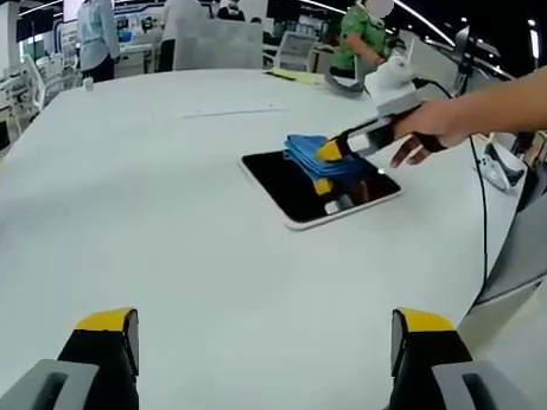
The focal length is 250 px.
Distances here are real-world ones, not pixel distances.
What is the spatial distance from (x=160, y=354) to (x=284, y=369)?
0.098m

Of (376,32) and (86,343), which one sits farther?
(376,32)

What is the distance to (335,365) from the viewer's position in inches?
6.84

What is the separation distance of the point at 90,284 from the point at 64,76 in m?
4.617

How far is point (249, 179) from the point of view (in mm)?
356

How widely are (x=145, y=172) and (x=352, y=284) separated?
12.47 inches

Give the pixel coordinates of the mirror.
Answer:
(319, 187)

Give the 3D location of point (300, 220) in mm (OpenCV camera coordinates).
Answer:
(32, 19, 297)

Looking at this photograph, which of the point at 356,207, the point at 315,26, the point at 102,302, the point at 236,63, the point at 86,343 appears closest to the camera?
the point at 86,343

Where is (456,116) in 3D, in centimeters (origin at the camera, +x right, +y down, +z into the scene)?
(24.5, -11.5, 25.3)

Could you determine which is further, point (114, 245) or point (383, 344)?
point (114, 245)

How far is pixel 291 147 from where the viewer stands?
16.40 inches

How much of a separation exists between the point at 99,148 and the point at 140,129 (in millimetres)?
102

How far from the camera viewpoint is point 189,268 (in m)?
0.229

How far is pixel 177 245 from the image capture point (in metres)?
0.246

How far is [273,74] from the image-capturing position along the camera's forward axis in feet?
3.405

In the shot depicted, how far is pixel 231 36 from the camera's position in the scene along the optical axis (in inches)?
41.21

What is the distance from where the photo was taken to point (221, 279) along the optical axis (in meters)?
0.226
